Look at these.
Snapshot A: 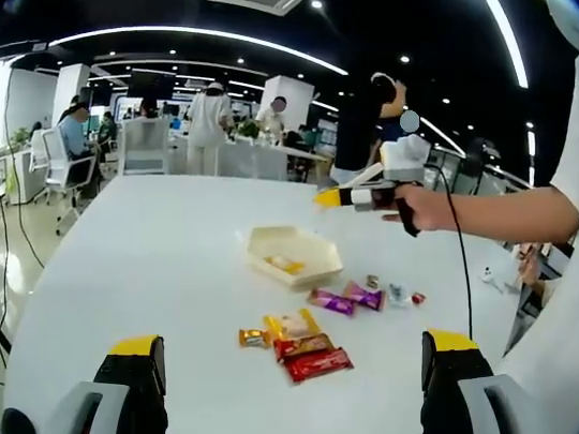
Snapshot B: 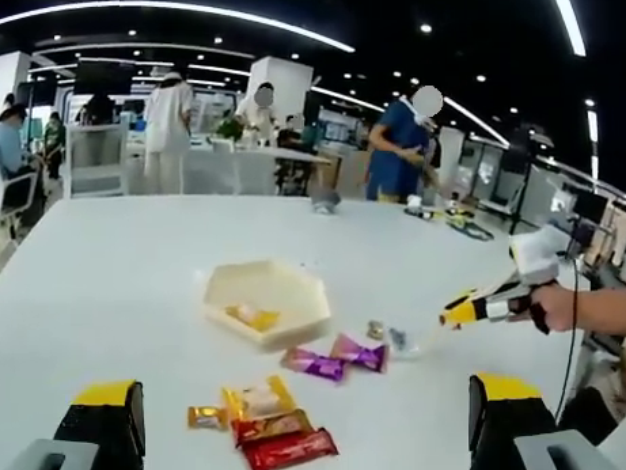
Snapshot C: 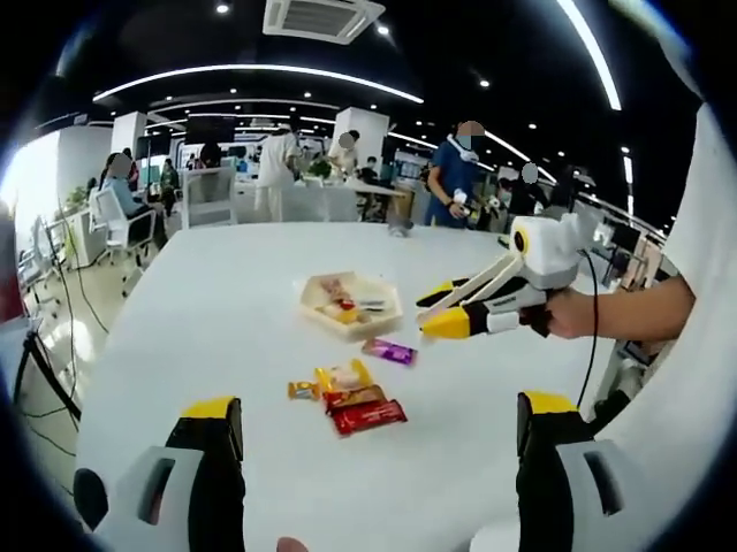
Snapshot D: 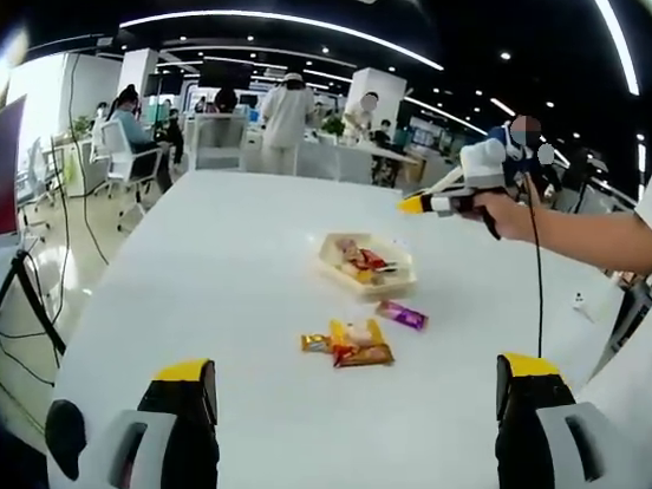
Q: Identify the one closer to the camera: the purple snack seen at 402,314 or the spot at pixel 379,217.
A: the purple snack seen at 402,314
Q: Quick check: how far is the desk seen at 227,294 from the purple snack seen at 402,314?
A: 0.288 m
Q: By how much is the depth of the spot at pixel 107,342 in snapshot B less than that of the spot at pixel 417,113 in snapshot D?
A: 4.878 m
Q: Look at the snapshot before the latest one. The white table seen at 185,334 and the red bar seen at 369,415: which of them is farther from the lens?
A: the white table
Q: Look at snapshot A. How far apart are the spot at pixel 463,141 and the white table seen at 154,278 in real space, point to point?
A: 6.976 m
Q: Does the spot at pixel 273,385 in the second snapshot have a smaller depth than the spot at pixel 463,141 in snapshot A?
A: yes
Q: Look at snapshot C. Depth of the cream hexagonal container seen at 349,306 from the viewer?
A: 0.484 m
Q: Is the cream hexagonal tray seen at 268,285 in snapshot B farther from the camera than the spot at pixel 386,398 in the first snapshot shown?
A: yes
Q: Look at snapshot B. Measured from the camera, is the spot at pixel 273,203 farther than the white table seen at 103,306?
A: yes
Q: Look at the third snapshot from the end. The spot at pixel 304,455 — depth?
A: 0.220 m
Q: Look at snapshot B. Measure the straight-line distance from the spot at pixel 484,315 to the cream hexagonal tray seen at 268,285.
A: 0.367 m
